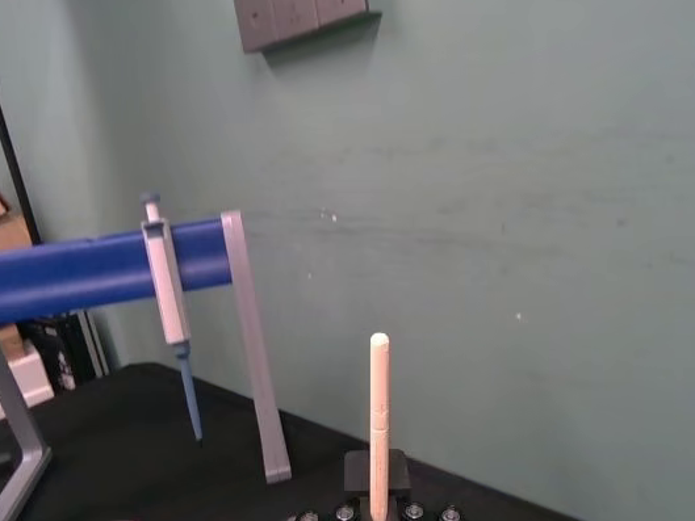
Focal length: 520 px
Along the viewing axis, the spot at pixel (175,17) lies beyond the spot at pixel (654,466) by 35 cm.
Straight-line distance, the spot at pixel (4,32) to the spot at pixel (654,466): 188 cm.
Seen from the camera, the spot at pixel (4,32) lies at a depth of 151 cm.
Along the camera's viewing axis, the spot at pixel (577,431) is 71 cm out.
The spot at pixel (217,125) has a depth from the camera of 102 cm.
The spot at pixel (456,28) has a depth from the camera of 67 cm.
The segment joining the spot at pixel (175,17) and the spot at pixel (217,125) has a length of 22 cm.
